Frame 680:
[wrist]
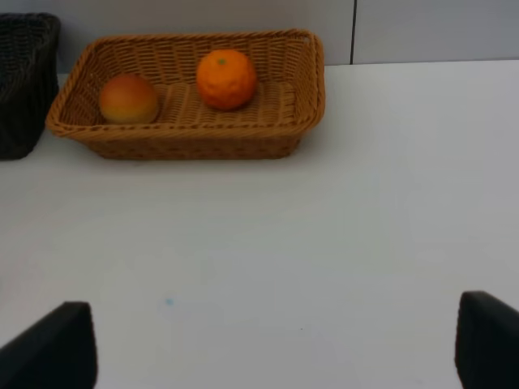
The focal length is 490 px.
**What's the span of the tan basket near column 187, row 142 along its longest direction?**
288 millimetres

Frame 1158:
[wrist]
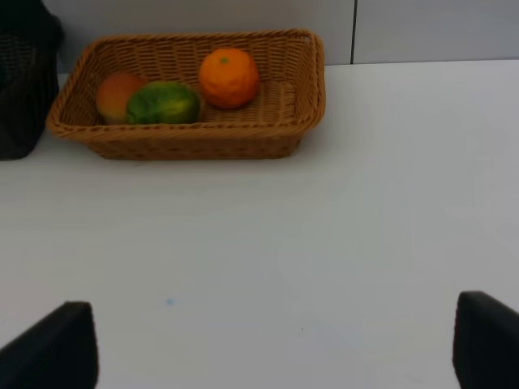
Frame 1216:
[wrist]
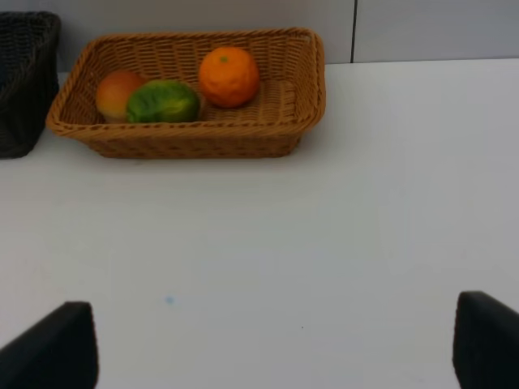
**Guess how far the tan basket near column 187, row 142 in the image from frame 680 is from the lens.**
518 millimetres

